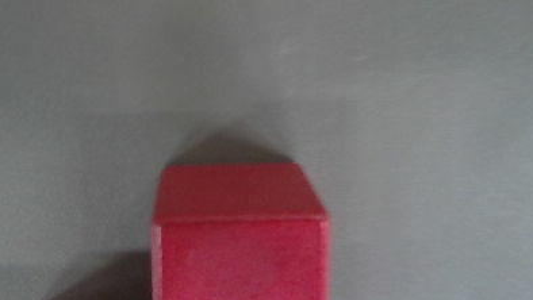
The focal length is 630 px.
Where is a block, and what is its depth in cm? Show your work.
Position in the image: (240, 231)
Endpoints: (153, 273), (328, 269)
Size in pixels = √((328 - 153)² + (273 - 269)²) = 175 px
Real size ≈ 4.8 cm
Depth = focal length × real size / size in pixels = 630 × 4.8 / 175 = 17.3 cm
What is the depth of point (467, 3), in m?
0.221
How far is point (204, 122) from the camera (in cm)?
22.2
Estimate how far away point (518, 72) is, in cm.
22.7
